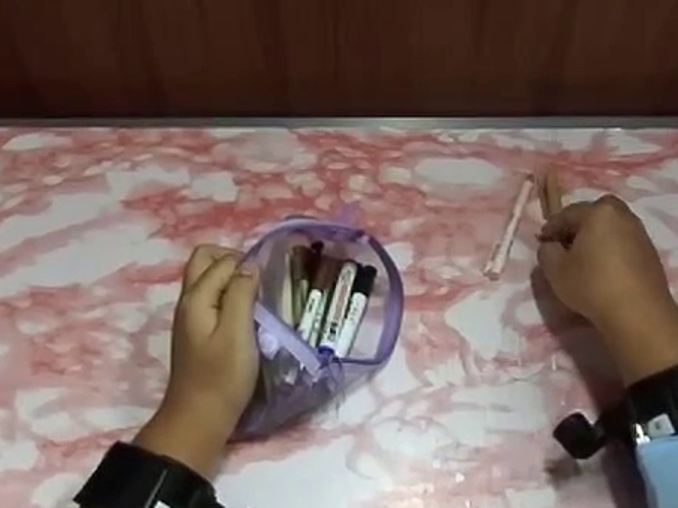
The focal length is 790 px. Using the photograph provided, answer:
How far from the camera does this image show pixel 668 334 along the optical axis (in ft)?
1.862

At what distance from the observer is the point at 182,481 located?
20.54 inches

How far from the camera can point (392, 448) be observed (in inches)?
23.88

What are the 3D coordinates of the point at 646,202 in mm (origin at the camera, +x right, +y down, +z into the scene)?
(294, -48, 758)

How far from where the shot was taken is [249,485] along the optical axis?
0.589 meters

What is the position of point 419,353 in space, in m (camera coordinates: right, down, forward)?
(0.067, 0.084, 0.660)

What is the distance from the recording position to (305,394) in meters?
0.587

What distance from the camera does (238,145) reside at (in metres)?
0.815

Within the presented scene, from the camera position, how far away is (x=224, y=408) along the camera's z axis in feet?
1.848

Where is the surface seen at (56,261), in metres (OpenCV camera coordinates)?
(-0.259, 0.008, 0.724)

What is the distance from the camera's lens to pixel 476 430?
24.18 inches

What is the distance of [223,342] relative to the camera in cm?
56.2

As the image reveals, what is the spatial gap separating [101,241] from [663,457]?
51.1 centimetres
